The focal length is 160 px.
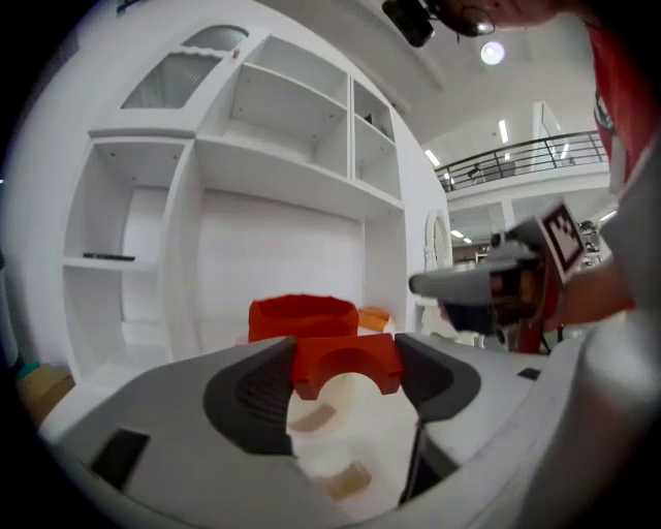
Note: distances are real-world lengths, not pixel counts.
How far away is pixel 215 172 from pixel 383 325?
69.6 centimetres

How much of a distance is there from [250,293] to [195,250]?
216mm

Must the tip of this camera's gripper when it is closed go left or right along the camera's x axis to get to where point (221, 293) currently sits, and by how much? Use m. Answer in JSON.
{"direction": "left", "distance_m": 0.361}

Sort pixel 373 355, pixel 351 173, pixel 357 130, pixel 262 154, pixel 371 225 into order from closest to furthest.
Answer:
pixel 373 355 < pixel 262 154 < pixel 351 173 < pixel 357 130 < pixel 371 225

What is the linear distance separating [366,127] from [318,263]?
577 mm

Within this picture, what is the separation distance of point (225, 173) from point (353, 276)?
629 millimetres

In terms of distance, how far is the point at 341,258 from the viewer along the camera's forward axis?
0.70 m

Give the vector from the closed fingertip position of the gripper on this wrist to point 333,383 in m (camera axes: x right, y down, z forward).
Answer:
(-0.012, 0.118, 0.080)

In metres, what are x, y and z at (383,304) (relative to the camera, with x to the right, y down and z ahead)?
(0.206, 0.173, 0.640)

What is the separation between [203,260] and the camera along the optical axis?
39.1cm

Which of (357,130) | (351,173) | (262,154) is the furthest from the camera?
(357,130)

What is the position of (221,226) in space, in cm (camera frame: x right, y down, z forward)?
(-36.3, -11.9, 42.6)

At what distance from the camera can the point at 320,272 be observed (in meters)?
0.63

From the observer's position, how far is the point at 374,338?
85 millimetres

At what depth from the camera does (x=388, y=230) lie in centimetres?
63.1

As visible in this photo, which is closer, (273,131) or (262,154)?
(262,154)

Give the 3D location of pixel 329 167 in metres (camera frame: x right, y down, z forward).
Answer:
(-0.019, -0.321, 0.471)

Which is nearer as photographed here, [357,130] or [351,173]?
[351,173]

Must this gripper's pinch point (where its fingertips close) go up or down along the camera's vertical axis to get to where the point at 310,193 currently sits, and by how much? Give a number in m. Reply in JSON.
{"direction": "up", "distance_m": 0.273}

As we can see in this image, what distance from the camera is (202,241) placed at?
1.283 feet

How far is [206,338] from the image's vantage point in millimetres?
372

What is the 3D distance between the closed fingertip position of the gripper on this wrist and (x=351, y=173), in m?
0.45

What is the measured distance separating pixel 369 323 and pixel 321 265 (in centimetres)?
29.9

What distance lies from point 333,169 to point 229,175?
0.30 meters

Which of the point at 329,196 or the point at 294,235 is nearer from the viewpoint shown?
the point at 329,196

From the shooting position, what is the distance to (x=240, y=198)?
45.7 centimetres

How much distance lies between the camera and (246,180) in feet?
1.16
